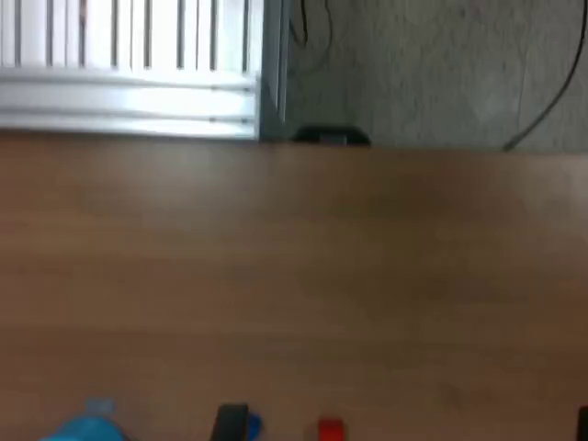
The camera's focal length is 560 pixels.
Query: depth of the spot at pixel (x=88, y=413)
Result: 0.61m
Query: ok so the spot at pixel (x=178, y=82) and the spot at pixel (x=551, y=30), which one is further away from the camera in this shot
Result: the spot at pixel (x=551, y=30)
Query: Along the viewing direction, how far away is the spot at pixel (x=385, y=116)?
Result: 1.29m
